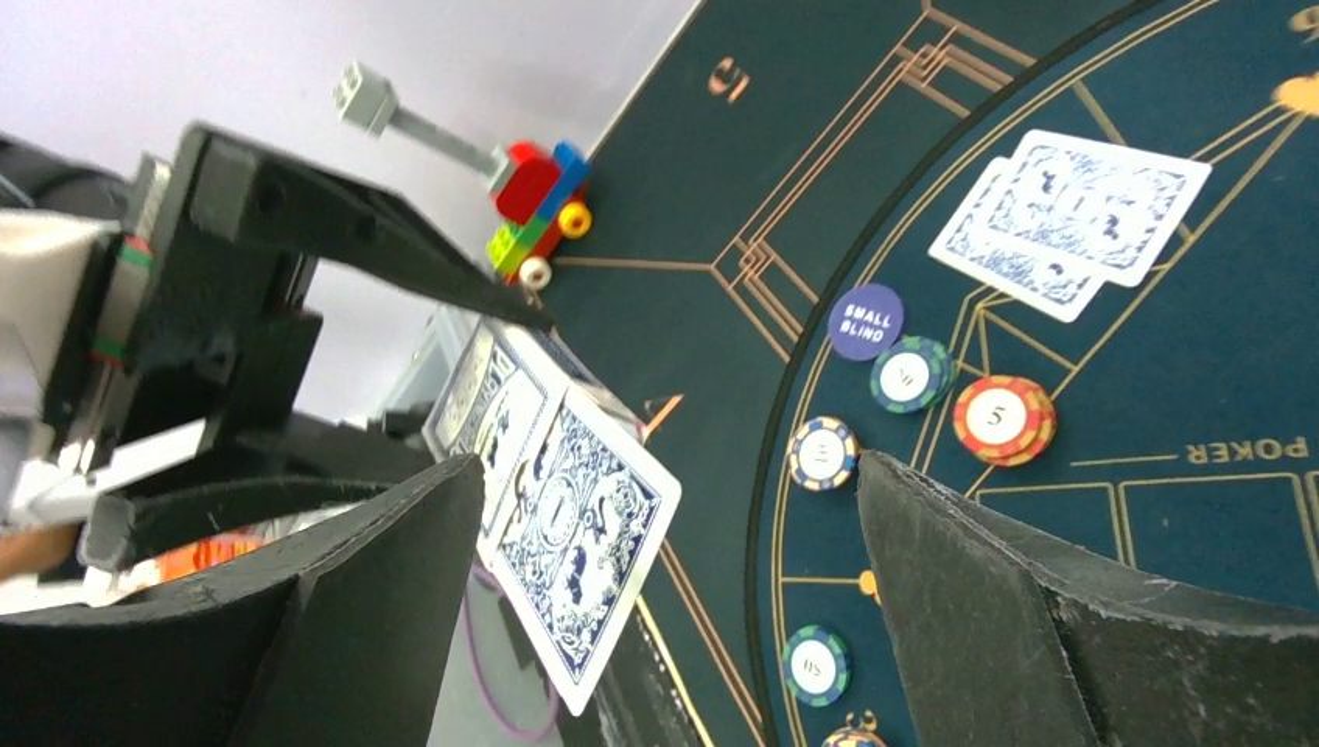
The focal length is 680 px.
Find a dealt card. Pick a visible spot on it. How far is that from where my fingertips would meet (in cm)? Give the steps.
Where the fingertips would meet: at (663, 502), depth ≈ 14.8 cm
Dealt card: at (1097, 198), depth ≈ 33.5 cm
Ahead = object depth - fingertip depth = 33.5 - 14.8 = 18.7 cm
Right of the fingertips ≈ 21.5 cm
Down from the fingertips ≈ -11.8 cm
Straight-line distance = √(ahead² + right² + down²) = √(18.7² + 21.5² + (-11.8)²) = 30.8 cm
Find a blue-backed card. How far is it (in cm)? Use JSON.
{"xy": [1050, 284], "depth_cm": 34.0}
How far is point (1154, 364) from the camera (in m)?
0.304
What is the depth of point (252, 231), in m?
0.162
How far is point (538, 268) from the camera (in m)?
0.627
